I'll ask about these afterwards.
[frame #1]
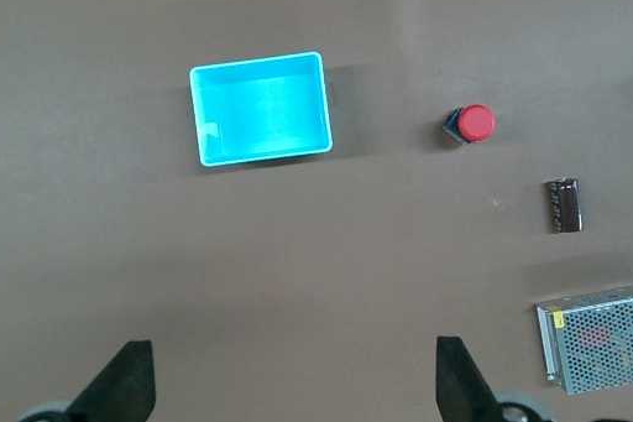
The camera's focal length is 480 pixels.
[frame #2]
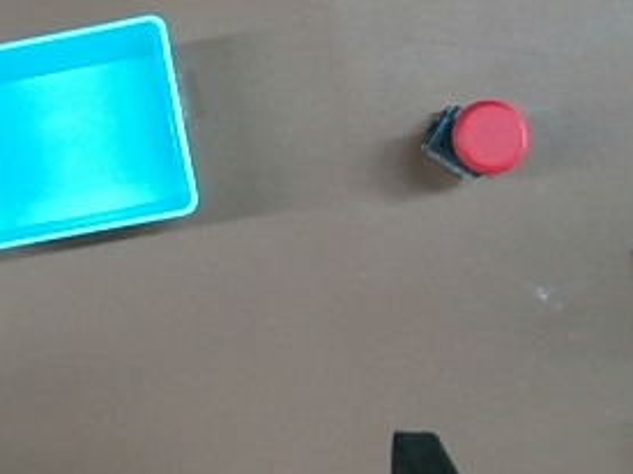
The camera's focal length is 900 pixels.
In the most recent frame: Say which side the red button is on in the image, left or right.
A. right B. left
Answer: A
